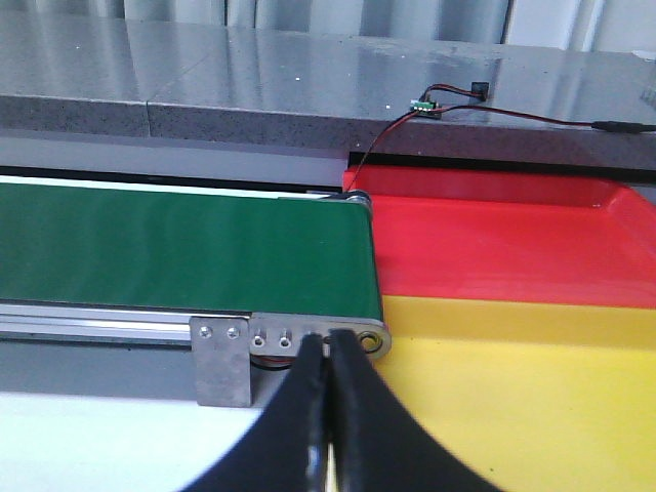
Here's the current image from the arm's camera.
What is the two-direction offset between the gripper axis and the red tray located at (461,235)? 13.5 cm right, 11.2 cm down
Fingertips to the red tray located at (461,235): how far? about 42.6 cm
